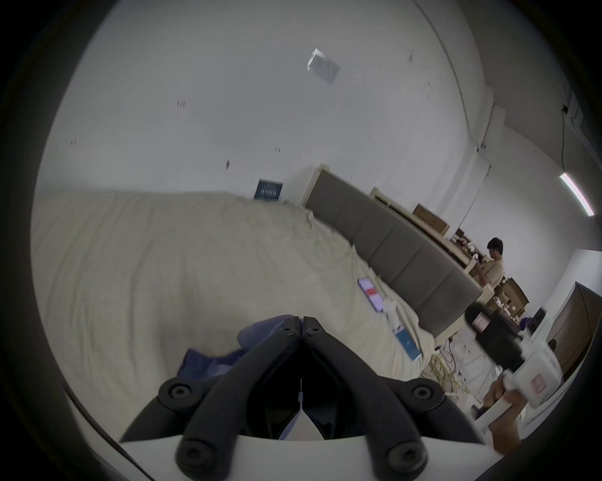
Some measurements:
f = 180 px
what is distance of point (422, 247) to the camera
Tell me briefly.
Point (422, 247) sits about 61.6 centimeters away.
What's the length of the vector from point (182, 230) to point (377, 123)? Tell me briefly.
Around 155.6 centimeters, point to point.
For this photo, is point (203, 361) or point (314, 206) closer to the camera? Tell me briefly.
Point (203, 361) is closer to the camera.
